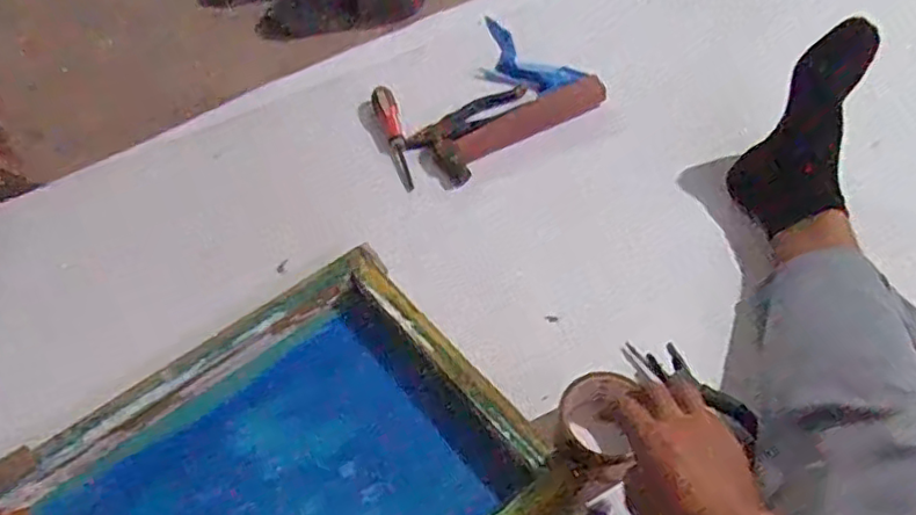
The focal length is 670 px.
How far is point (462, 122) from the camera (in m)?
0.93
